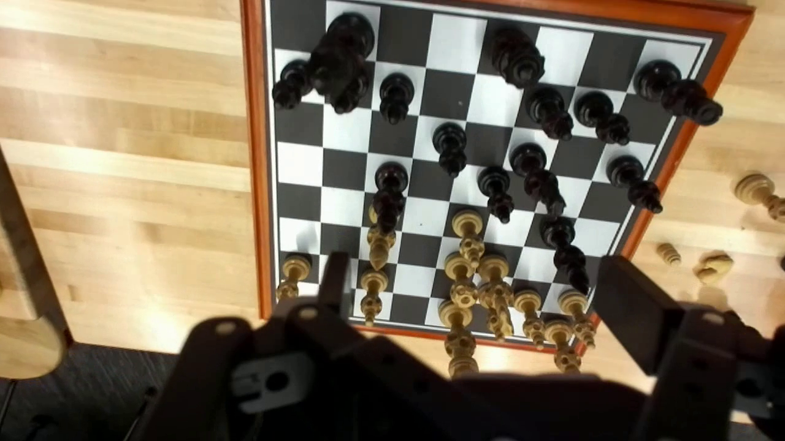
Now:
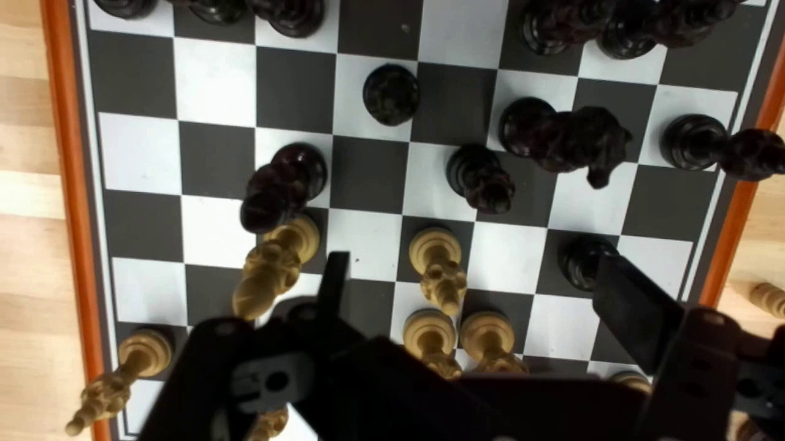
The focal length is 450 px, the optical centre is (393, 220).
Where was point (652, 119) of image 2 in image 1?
[603, 157]
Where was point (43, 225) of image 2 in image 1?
[235, 194]
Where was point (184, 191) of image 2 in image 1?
[323, 184]
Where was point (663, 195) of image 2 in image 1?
[605, 198]
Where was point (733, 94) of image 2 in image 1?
[652, 146]
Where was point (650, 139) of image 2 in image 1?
[601, 167]
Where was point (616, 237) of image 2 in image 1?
[574, 219]
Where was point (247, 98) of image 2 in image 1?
[364, 137]
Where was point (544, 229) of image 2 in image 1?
[533, 213]
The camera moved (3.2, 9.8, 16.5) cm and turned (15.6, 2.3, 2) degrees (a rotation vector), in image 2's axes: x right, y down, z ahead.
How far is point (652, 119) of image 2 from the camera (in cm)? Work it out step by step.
Match in image 1: (603, 157)
Lens distortion: small
Corrected for the turn = (603, 157) rotated by (-15.6, -2.3, -2) degrees = (581, 273)
Disparity in y = 273 − 119 = 154 px
Pixels from centre = 273 − 220 = 53 px
Depth = (focal length × move down − pixels from centre × move ahead) / disparity = (450 × 9.8 − 53 × 16.5) / 154 = (4410 − 874.5) / 154 = 3535.5 / 154 = 23.0 cm
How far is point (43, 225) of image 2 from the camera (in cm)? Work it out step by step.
Match in image 1: (235, 194)
Lens distortion: small
Corrected for the turn = (235, 194) rotated by (-15.6, -2.3, -2) degrees = (212, 325)
Disparity in x = 212 − 43 = 169 px
Pixels from centre = 212 − 393 = -181 px
Depth = (focal length × move right − pixels from centre × move ahead) / disparity = (450 × 3.2 − (-181) × 16.5) / 169 = (1440 − (-2986.5)) / 169 = 4426.5 / 169 = 26.2 cm
